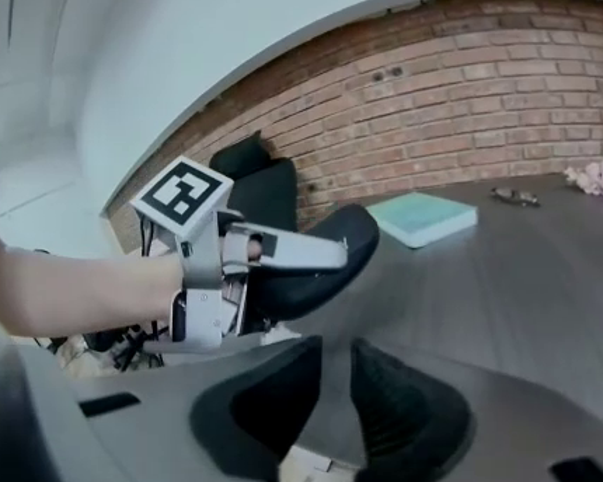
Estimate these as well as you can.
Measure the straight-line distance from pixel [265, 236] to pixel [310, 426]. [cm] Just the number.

17.9

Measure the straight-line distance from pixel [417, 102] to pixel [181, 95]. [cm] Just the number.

111.2

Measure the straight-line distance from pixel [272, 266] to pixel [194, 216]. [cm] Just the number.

7.0

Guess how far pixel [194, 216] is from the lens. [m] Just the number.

0.154

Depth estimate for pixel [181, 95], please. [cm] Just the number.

91.5

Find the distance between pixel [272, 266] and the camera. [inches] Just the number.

6.5

